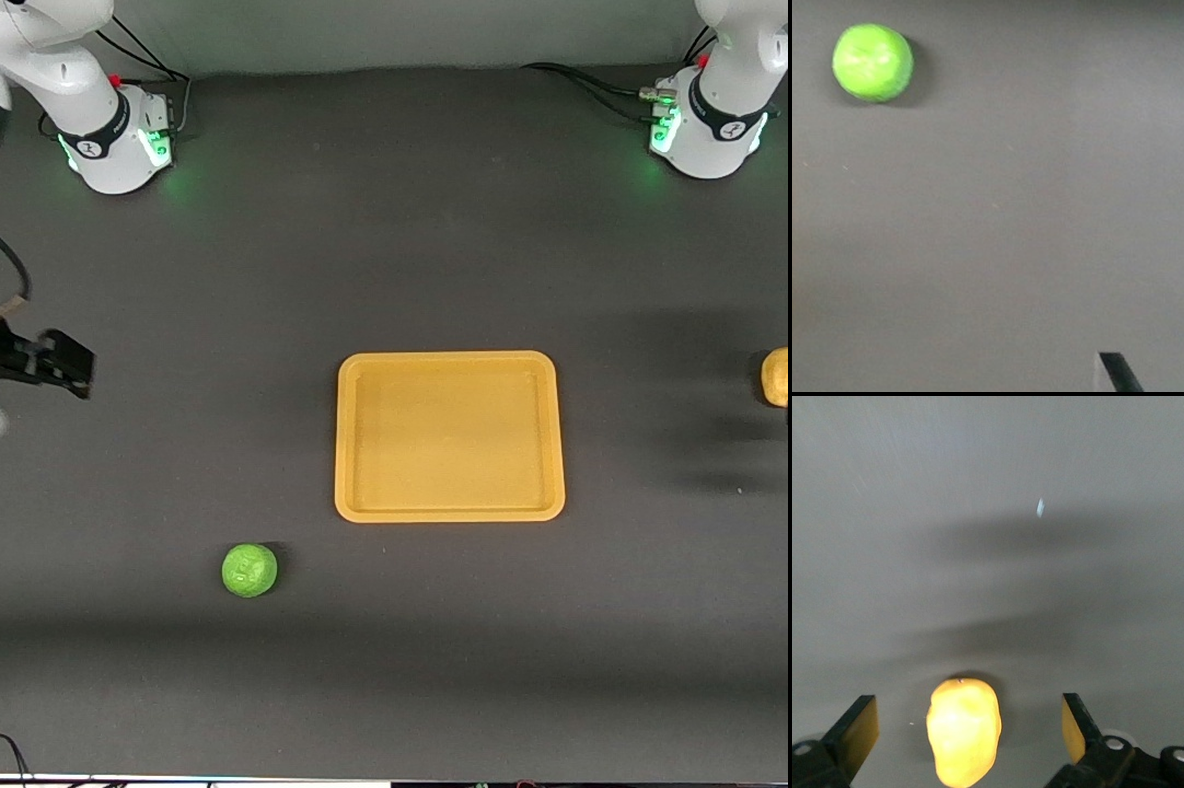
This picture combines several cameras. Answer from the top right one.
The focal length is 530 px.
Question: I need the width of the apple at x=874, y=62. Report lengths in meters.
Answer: ~0.078 m

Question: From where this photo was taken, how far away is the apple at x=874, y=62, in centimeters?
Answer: ~48.1 cm

